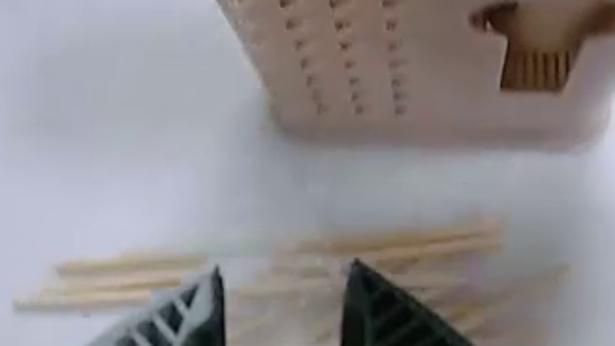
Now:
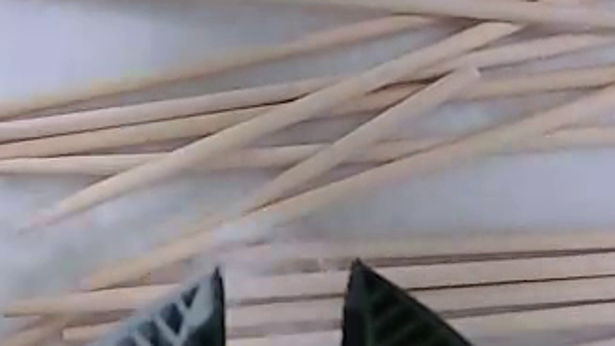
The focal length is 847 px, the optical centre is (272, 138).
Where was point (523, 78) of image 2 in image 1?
hidden
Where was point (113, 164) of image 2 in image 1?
out of view
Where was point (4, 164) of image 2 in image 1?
out of view
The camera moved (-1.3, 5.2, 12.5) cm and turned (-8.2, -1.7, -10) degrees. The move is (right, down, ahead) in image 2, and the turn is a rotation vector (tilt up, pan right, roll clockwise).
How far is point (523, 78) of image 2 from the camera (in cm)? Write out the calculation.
Same point in image 1: hidden, so can't triangulate
Depth ~ 22.9 cm
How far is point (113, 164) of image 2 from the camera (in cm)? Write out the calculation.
Same point in image 1: out of view, so can't triangulate
Depth ~ 23.8 cm
